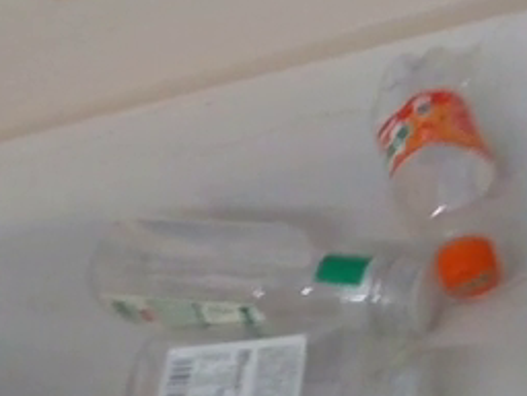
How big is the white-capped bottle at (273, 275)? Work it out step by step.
Actual size ~ 20.7 cm
Edge pixels: (89, 272), (437, 279)
Size in the image = sqrt((437 - 89)**2 + (279 - 272)**2) = 348 px
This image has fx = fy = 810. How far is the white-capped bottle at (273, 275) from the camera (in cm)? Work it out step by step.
Distance = focal length * actual size / size in the image = 810 * 20.7 / 348 = 48.2 cm
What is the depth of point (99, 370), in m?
0.543
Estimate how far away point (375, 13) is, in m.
0.570
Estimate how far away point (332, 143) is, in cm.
55.3
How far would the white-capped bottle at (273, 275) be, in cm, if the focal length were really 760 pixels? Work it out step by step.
Distance = focal length * actual size / size in the image = 760 * 20.7 / 348 = 45.2 cm
